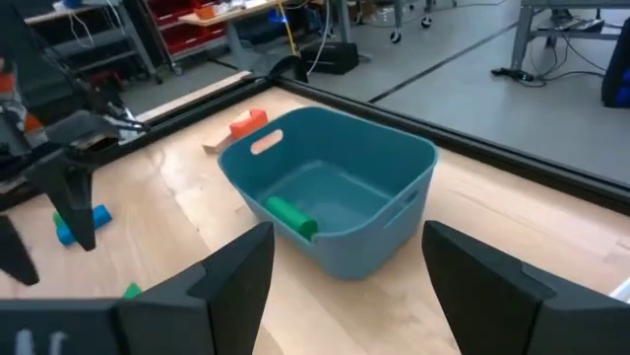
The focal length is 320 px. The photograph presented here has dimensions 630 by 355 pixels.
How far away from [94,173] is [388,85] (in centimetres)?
239.3

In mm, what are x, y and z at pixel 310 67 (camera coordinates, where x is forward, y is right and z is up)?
(3067, -53, 1071)

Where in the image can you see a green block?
(290, 217)

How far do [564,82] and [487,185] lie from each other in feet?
7.971

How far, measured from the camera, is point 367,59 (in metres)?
3.150

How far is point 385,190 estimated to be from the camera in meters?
0.352

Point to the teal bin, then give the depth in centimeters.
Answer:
(379, 169), 34.8 centimeters

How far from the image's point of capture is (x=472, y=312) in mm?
78

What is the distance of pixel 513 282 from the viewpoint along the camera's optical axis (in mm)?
64

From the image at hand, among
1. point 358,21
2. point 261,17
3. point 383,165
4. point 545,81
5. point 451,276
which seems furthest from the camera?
point 358,21

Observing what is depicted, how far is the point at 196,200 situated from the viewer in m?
0.417

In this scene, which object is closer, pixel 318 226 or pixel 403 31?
pixel 318 226

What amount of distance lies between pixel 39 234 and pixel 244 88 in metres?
0.426

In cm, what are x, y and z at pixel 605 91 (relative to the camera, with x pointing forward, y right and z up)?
(182.1, 167.8, 50.5)

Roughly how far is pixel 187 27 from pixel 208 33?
9.06 inches

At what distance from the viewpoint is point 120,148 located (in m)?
0.555

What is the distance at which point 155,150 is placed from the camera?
56.0cm

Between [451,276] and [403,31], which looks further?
[403,31]

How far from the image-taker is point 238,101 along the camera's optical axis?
0.660 meters
